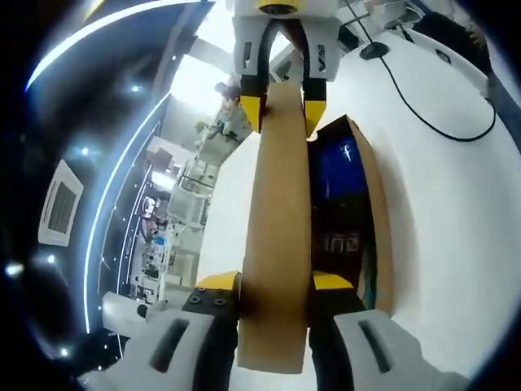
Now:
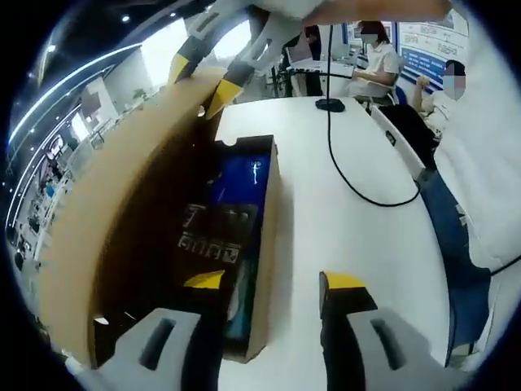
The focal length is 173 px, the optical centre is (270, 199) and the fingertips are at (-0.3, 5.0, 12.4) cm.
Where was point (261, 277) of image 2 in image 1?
[380, 255]
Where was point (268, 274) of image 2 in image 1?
[388, 250]
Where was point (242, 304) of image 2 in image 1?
[369, 284]
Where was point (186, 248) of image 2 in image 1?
[314, 248]
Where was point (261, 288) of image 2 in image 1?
[383, 265]
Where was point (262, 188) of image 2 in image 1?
[360, 168]
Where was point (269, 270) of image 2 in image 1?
[389, 246]
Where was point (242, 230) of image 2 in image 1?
[358, 216]
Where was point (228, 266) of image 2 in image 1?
[352, 255]
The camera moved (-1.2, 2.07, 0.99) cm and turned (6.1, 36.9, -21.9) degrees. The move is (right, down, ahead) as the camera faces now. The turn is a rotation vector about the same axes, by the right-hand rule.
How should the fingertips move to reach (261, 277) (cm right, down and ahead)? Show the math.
Same point in image 1: (380, 255)
Lens distortion: too large to triangulate
Depth ≈ 15.6 cm
Right of the camera ≈ -0.9 cm
Down from the camera ≈ 7.5 cm
Offset = (right, down, depth) - fingertips = (-0.9, 7.5, 15.6) - (-0.3, 5.0, 12.4) = (-0.6, 2.5, 3.2) cm
Would closing now pinch that exact spot? no
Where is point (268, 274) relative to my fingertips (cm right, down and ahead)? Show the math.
Same point in image 1: (388, 250)
Lens distortion: too large to triangulate
Depth ≈ 19.3 cm
Right of the camera ≈ -0.2 cm
Down from the camera ≈ 9.0 cm
Offset = (right, down, depth) - fingertips = (-0.2, 9.0, 19.3) - (-0.3, 5.0, 12.4) = (0.1, 4.0, 6.9) cm
Would closing now pinch that exact spot? no
